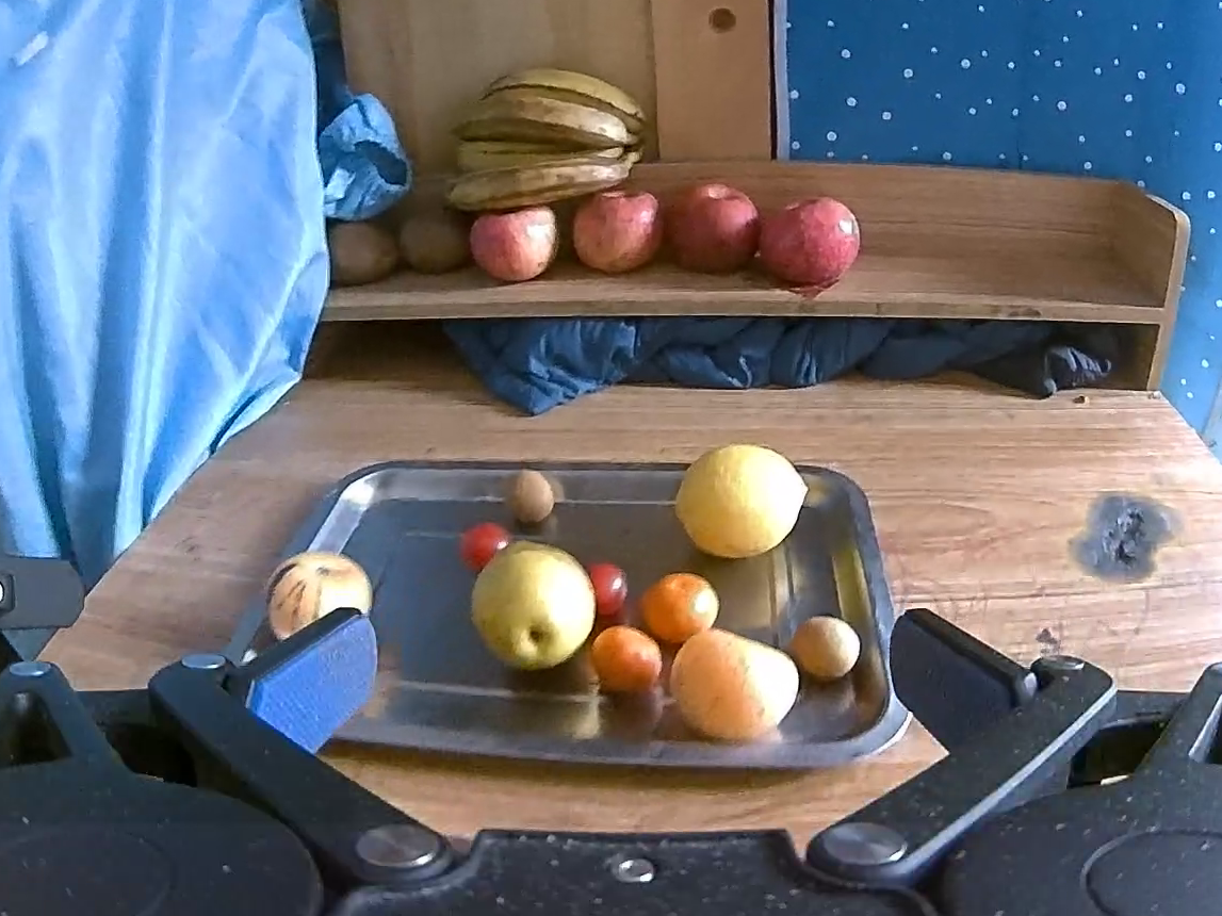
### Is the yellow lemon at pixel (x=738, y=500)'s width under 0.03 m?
no

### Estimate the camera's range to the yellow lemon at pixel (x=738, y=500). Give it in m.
0.384 m

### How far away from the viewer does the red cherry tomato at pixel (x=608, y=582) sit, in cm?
37.0 cm

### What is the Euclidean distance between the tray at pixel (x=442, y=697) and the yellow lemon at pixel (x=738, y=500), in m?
0.169 m

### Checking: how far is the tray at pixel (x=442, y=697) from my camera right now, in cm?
34.3 cm

